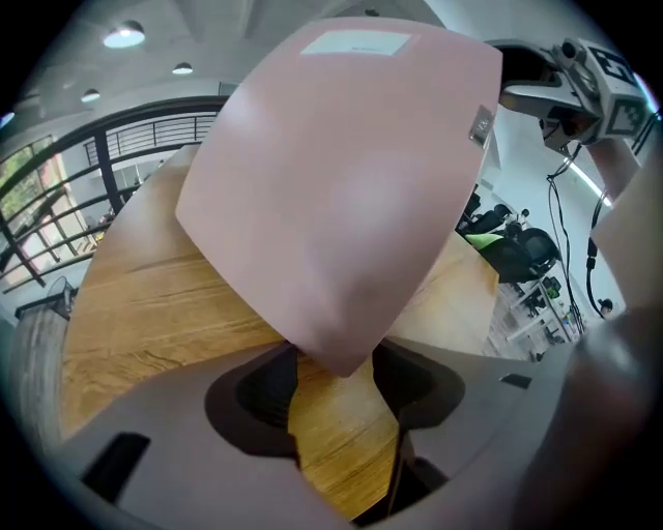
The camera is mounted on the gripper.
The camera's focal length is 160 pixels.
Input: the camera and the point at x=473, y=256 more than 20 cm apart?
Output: yes
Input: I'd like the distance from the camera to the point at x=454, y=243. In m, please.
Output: approx. 0.452 m
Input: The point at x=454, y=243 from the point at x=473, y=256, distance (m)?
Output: approx. 0.105 m
